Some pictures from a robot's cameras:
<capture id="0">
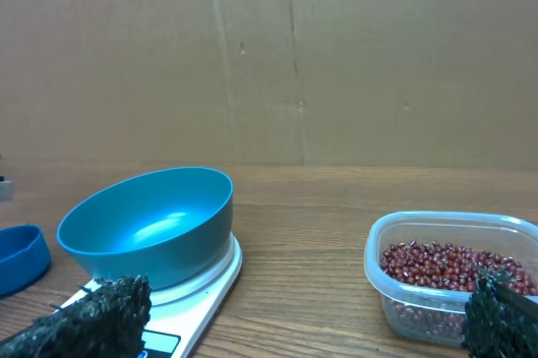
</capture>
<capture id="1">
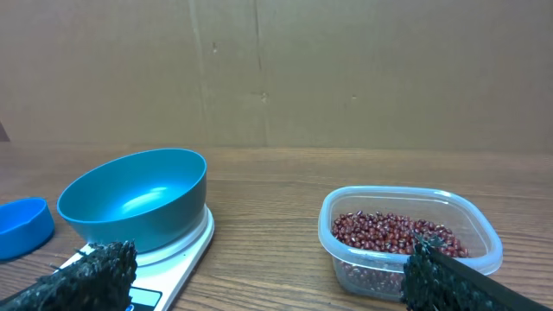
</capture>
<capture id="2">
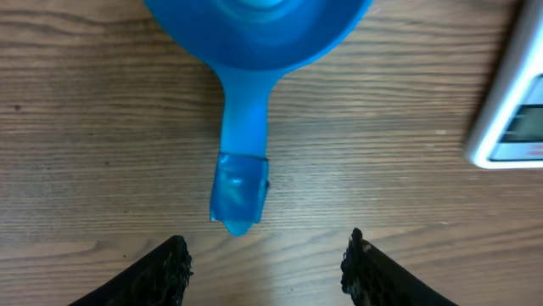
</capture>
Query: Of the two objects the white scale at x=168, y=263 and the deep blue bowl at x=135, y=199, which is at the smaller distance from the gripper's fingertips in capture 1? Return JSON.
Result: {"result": "white scale"}
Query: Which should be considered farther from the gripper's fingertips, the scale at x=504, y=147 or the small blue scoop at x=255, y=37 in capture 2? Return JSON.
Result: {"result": "scale"}
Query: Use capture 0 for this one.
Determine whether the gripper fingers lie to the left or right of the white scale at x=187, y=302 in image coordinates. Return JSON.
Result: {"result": "right"}
